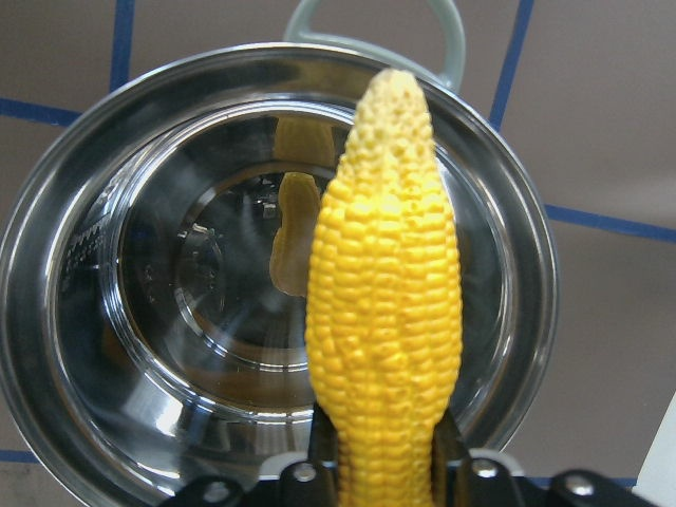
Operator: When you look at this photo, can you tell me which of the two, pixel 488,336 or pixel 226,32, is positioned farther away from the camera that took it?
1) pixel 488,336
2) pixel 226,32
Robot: 2
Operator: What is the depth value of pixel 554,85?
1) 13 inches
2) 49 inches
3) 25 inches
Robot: 1
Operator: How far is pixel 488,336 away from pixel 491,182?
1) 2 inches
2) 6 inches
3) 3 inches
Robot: 3
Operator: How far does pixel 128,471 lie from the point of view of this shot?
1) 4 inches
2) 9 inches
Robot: 2
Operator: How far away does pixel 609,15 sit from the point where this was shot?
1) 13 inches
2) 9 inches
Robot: 1
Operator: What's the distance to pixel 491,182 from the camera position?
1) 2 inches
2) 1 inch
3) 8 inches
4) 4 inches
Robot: 3
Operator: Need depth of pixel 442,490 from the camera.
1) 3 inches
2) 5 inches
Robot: 2
